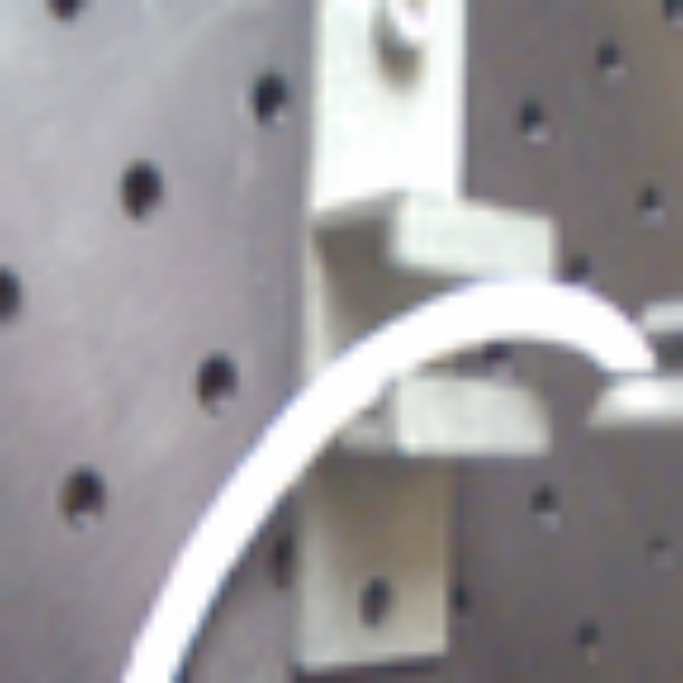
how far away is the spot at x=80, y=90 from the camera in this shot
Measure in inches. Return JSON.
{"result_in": 5.5}
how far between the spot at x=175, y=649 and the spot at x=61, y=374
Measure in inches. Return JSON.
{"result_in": 1.3}
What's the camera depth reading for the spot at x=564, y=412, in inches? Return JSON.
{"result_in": 7.4}
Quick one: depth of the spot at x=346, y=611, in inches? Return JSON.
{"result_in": 6.2}
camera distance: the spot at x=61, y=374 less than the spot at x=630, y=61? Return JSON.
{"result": true}
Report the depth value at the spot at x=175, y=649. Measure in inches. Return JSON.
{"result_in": 5.4}
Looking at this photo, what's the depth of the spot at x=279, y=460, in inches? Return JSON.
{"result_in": 5.4}
